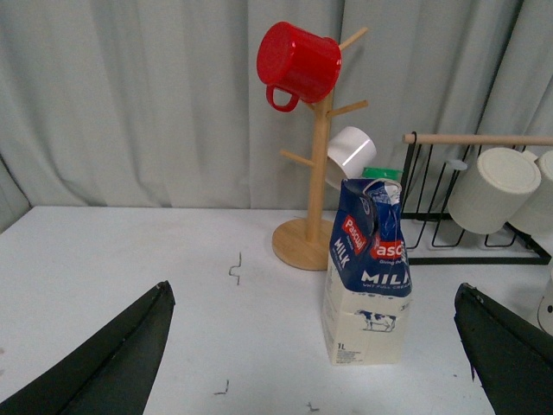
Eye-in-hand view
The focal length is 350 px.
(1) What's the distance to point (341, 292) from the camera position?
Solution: Maybe 322 millimetres.
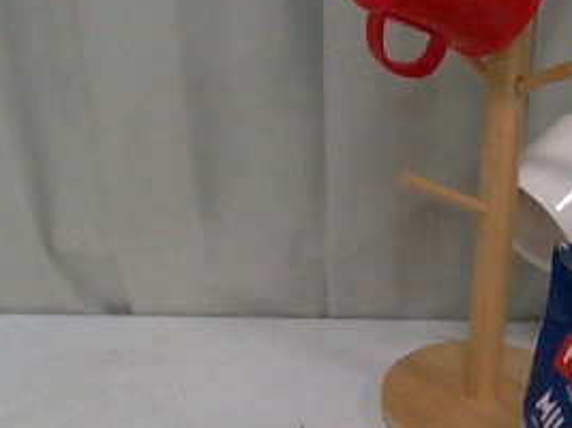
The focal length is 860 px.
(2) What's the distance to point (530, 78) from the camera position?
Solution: Maybe 419 millimetres.
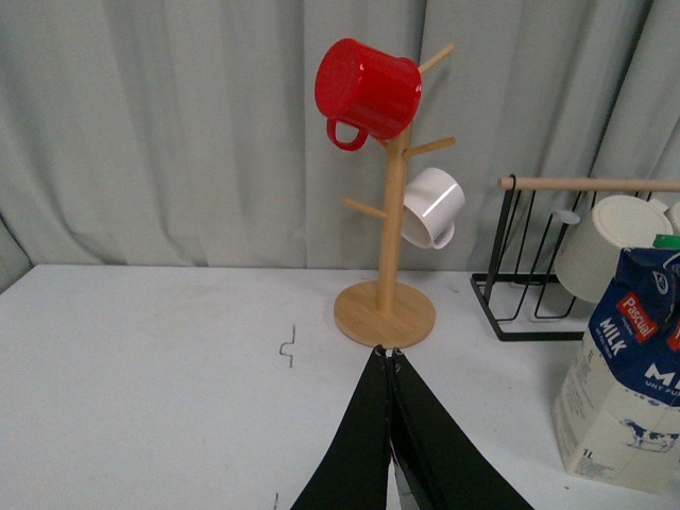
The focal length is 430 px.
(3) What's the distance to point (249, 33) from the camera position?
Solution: Maybe 431 millimetres.
